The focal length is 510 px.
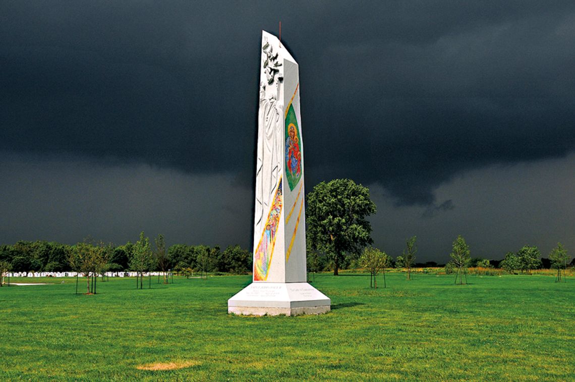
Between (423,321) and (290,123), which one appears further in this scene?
(290,123)

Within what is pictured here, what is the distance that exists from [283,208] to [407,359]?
9672 millimetres

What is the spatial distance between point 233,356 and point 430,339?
5418 millimetres

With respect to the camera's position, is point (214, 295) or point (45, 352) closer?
point (45, 352)

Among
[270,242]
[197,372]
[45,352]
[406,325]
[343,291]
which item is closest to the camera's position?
[197,372]

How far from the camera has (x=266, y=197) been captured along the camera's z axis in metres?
20.4

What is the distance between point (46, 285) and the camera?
184 feet

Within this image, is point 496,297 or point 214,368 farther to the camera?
point 496,297

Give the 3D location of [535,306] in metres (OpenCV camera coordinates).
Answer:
(11.58, 5.38, 23.58)

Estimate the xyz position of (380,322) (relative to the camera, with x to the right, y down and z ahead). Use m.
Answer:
(3.11, 4.41, 17.02)

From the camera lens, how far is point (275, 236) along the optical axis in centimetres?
1956

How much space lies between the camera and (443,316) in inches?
754

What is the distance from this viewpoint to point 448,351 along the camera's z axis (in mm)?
11359

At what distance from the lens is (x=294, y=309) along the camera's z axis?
1833 centimetres

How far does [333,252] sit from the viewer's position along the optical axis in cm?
7562

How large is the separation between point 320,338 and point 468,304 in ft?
46.1

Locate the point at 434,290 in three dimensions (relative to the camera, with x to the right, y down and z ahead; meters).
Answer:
(10.78, 7.35, 37.22)

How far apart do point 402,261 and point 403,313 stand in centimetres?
4399

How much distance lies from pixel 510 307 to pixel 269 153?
13.3 m

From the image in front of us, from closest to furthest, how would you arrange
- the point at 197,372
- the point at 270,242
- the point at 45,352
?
the point at 197,372 → the point at 45,352 → the point at 270,242

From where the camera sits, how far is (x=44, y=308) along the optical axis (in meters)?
24.3

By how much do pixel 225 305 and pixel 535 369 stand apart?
650 inches

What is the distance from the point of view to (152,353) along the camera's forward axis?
11352 millimetres
